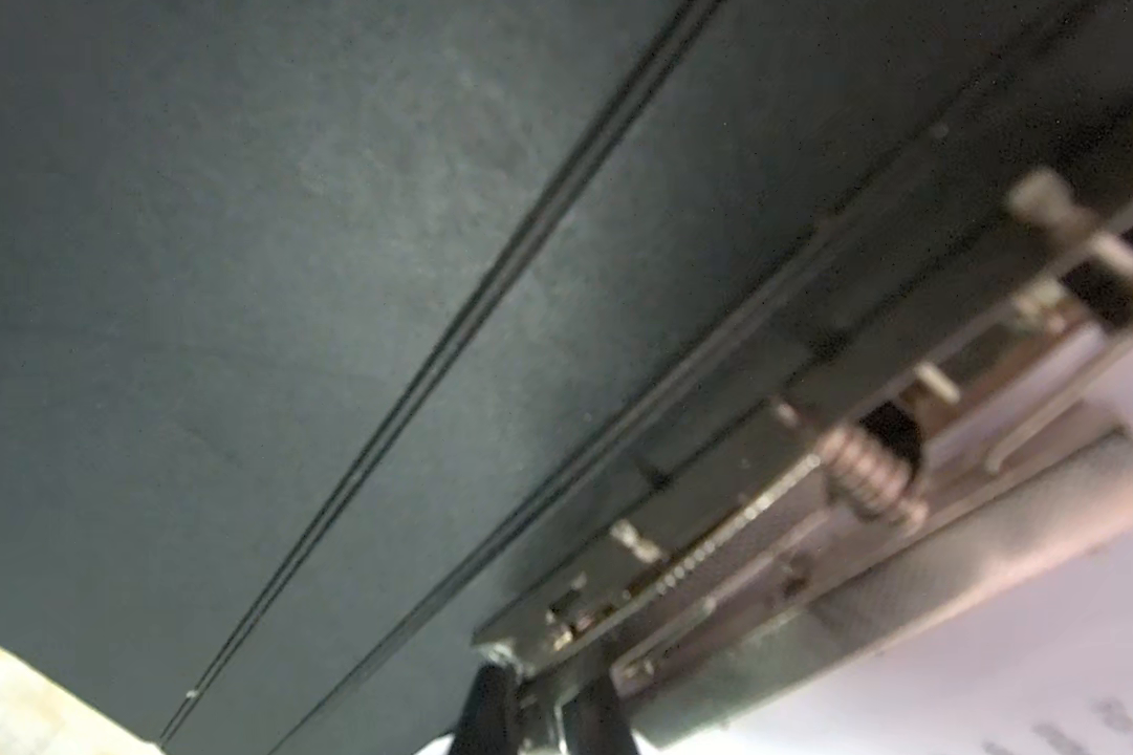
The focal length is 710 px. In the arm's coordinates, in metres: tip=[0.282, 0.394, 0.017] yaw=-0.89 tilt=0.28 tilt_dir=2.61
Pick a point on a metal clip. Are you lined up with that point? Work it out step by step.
Metal clip: at (900, 453)
Spot straight below the gripper: (544, 646)
Offset right in the image ≈ 0.033 m
Offset up in the image ≈ 0.049 m
Image right, in the arm's axes = (cos(yaw), sin(yaw)) = (cos(-0.89), sin(-0.89)) = (0.629, -0.777)
Image up, in the arm's axes = (-sin(yaw), cos(yaw)) = (0.777, 0.629)
Move = offset right * image right + offset up * image up = 0.033 * (0.629, -0.777) + 0.049 * (0.777, 0.629) = (0.059, 0.005) m
Target = tip + move = (0.282, 0.394) + (0.059, 0.005) = (0.341, 0.399) m
Distance to move = sqrt(0.059^2 + 0.005^2) = 0.059 m
Lined up (within 0.02 m)? 0.059 >= 0.02, so no
